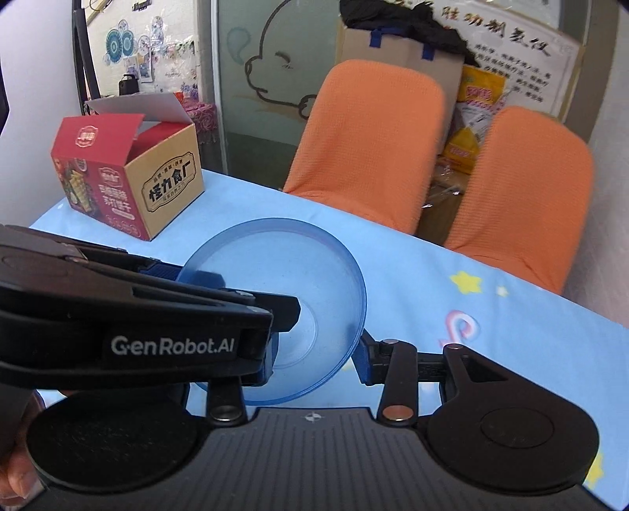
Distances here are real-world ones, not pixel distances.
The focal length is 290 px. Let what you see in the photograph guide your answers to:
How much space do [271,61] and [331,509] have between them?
1.53 meters

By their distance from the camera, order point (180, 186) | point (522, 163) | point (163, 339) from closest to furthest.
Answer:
point (163, 339), point (180, 186), point (522, 163)

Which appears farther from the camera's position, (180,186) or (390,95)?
(390,95)

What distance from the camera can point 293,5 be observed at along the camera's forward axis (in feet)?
3.13

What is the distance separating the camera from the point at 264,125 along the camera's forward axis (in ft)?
4.74

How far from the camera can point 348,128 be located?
2.386 ft

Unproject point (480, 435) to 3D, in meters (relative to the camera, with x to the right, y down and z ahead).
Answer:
(0.034, 0.036, 0.044)

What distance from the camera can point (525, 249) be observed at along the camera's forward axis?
66.2cm

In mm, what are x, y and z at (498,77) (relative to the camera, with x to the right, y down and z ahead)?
(676, -658, 776)

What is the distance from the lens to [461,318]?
0.28 metres

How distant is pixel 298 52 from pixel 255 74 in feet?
0.90

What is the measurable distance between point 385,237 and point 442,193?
66.2 cm

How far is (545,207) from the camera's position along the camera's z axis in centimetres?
58.5

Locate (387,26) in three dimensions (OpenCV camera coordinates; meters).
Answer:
(0.237, -0.749, 0.718)

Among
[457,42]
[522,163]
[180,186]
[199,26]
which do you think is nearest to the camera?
[180,186]

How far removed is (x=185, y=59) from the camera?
1312 millimetres

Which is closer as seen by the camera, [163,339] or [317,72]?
[163,339]

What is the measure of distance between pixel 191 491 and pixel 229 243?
13.2 cm

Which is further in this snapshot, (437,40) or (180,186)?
(437,40)

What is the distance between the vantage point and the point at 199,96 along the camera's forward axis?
143.0 centimetres

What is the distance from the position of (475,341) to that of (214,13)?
173.5cm

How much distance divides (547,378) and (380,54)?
988 millimetres

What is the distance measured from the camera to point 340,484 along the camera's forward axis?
37 millimetres
